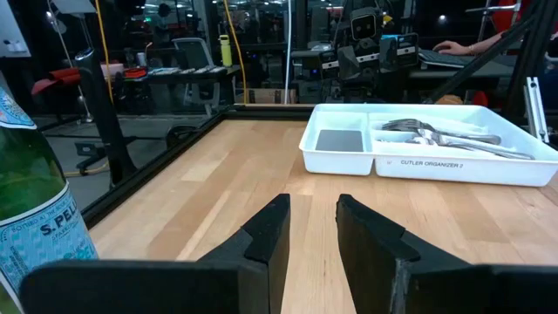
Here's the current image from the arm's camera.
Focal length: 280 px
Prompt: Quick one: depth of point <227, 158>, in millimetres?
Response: Roughly 567 mm.

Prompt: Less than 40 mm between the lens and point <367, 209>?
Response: No.

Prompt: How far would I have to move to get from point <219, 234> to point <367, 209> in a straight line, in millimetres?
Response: Roughly 303 mm.

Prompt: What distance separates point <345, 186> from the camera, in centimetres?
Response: Roughly 44.6 cm.

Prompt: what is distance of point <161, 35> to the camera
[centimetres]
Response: Roughly 354.1 cm.

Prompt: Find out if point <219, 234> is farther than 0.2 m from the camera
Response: Yes.

